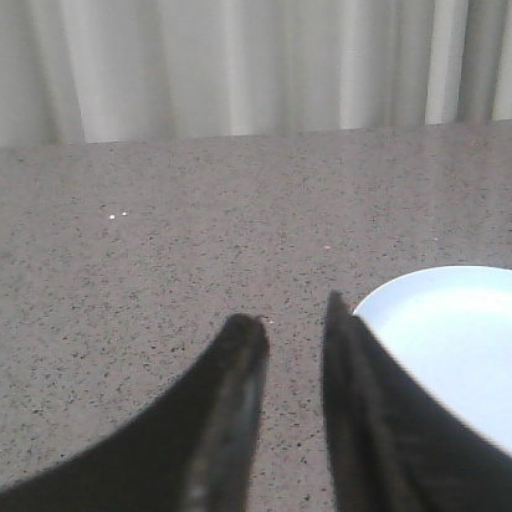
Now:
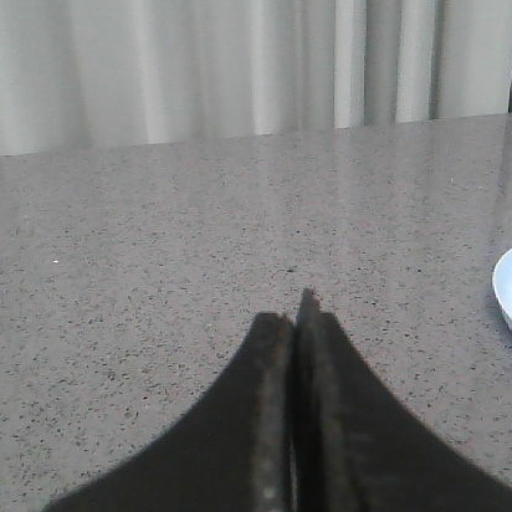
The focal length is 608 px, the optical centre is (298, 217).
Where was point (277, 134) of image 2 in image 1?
[364, 129]
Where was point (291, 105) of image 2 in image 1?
[380, 99]
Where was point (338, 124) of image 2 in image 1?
[429, 121]
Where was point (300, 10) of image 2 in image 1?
[397, 0]
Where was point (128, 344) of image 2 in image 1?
hidden
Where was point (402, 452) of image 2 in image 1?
on the gripper
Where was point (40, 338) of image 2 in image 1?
[125, 364]
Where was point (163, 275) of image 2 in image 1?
[245, 298]
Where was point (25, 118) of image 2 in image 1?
[113, 108]
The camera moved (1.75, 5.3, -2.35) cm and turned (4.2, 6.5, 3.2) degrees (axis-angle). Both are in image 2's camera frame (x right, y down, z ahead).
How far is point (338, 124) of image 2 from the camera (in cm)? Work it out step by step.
In image 1: (429, 121)
Lens distortion: small
Corrected for the turn = (429, 121) rotated by (-4.2, -6.5, -3.2) degrees = (353, 162)
Shift in y = 162 - 124 = 38 px
Pixels from centre = 162 - 217 = -55 px
Depth = (focal length × move down - pixels from centre × move ahead) / shift = (608 × 5.3 - (-55) × (-2.35)) / 38 = (3222.4 - 129.25) / 38 = 3093.15 / 38 = 81.4 cm
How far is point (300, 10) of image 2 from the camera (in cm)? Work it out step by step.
In image 1: (397, 0)
Lens distortion: small
Corrected for the turn = (397, 0) rotated by (-4.2, -6.5, -3.2) degrees = (315, 48)
Shift in y = 48 - 10 = 38 px
Pixels from centre = 48 - 217 = -169 px
Depth = (focal length × move down - pixels from centre × move ahead) / shift = (608 × 5.3 - (-169) × (-2.35)) / 38 = (3222.4 - 397.15) / 38 = 2825.25 / 38 = 74.3 cm
